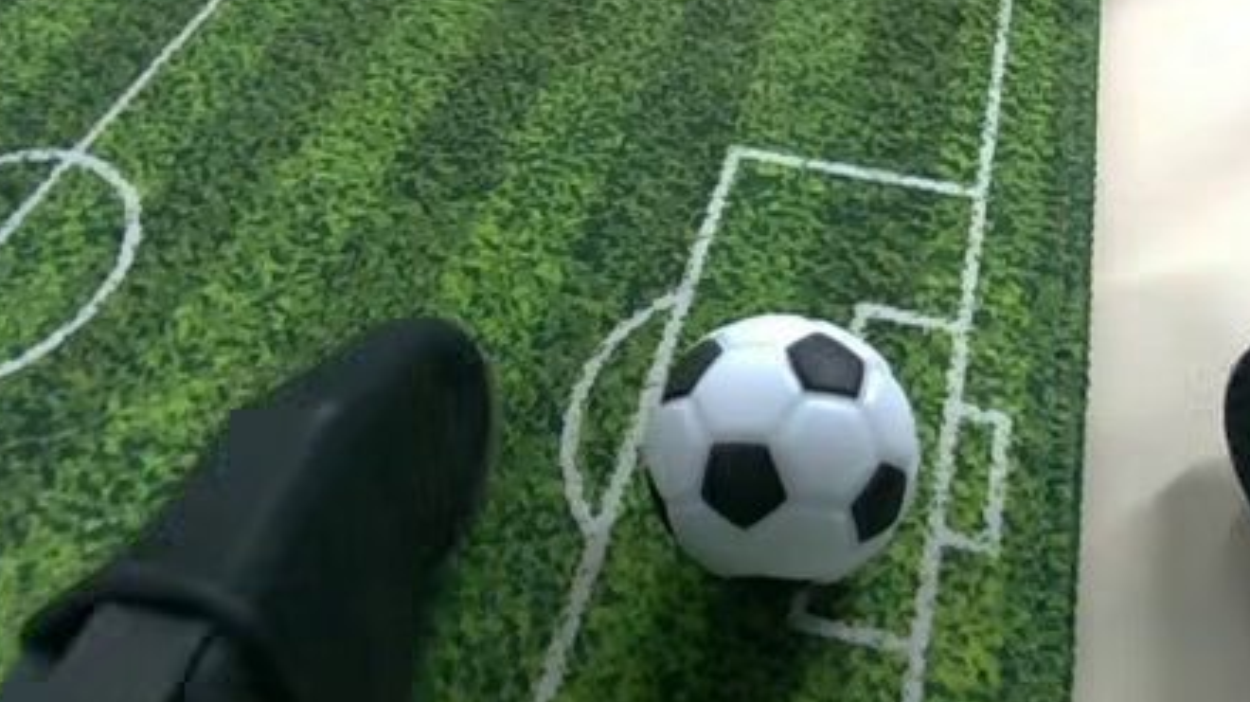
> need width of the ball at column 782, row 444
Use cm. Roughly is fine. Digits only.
2
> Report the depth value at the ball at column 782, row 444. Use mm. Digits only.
83
